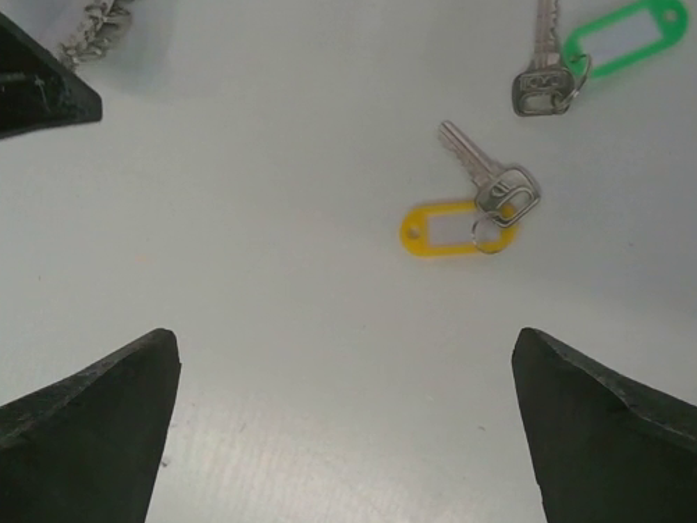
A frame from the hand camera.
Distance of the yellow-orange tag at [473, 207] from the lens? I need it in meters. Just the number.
0.251
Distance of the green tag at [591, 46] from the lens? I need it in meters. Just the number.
0.239
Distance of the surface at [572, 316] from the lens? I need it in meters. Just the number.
0.240
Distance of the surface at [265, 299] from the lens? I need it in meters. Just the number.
0.277
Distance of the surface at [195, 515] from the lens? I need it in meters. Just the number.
0.282
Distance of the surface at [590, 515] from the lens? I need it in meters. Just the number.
0.100
